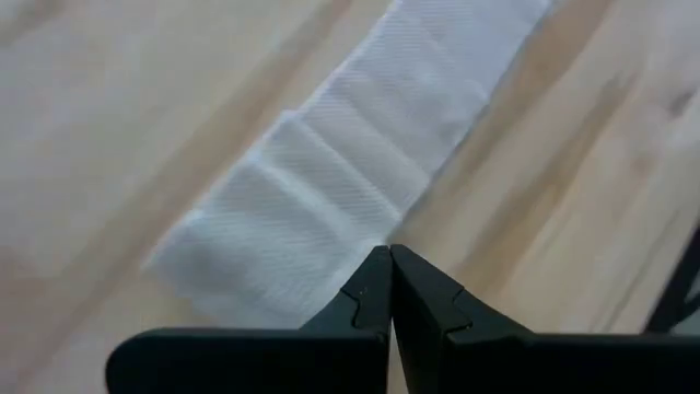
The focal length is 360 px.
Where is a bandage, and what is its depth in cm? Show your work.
Position in the image: (361, 236)
Edges: (313, 97), (418, 198)
Apparent span = √((418 − 313)² + (198 − 97)²) = 146 px
Physical span ≈ 7.5 cm
Depth = focal length × physical span / apparent span = 360 × 7.5 / 146 = 18.5 cm
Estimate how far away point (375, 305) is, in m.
0.07
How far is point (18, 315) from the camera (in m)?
0.14
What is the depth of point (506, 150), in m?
0.21
